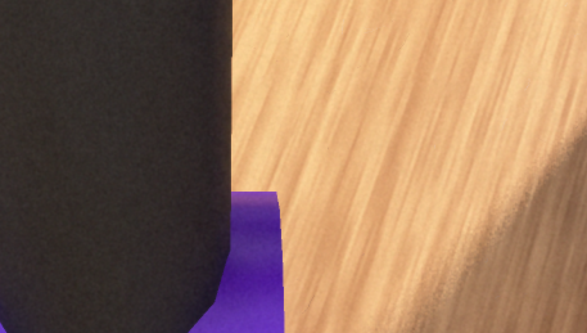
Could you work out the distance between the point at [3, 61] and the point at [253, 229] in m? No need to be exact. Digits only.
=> 0.13
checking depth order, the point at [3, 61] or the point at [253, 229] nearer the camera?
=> point at [3, 61]
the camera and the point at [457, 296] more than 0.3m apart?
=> Yes
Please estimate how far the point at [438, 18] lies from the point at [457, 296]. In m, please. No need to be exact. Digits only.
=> 0.15
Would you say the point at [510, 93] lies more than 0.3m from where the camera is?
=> Yes
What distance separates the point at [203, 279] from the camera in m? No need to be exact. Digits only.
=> 0.37
